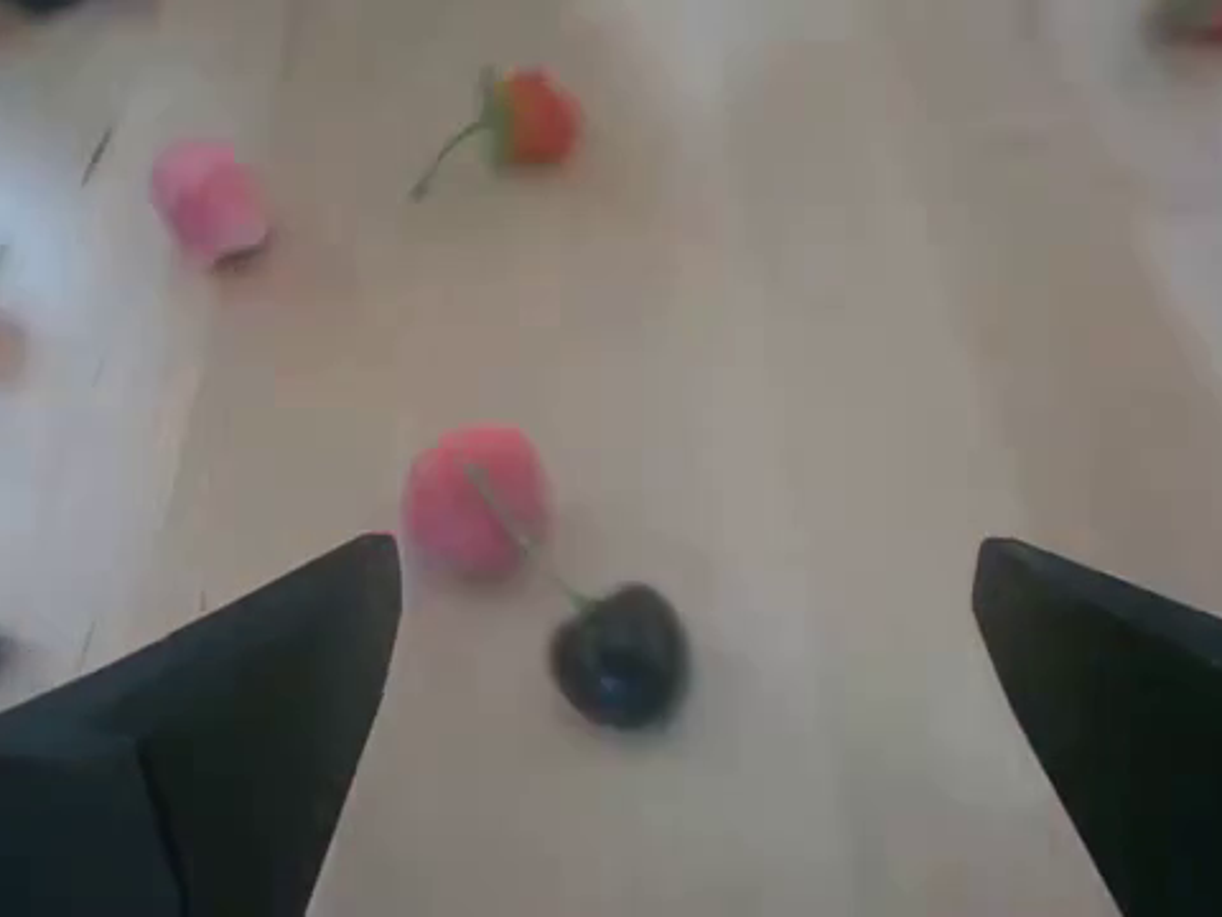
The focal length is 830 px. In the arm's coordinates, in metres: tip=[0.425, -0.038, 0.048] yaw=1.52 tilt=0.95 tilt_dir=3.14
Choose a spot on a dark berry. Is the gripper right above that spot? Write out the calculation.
Dark berry: at (619, 650)
Going straight down, the gripper lands at: (676, 706)
Offset right in the picture ≈ -0.009 m
Offset up in the picture ≈ 0.008 m
Picture right, in the arm's axes = (cos(yaw), sin(yaw)) = (cos(1.52), sin(1.52)) = (0.051, 0.999)
Picture up, in the arm's axes = (-sin(yaw), cos(yaw)) = (-0.999, 0.051)
Move = offset right × picture right + offset up × picture up = -0.009 × (0.051, 0.999) + 0.008 × (-0.999, 0.051) = (-0.008, -0.009) m
Target = tip + move = (0.425, -0.038) + (-0.008, -0.009) = (0.417, -0.047) m
Distance to move = √((-0.008)² + (-0.009)²) = 0.012 m
Lined up (within 0.02 m)? 0.012 < 0.02, so yes
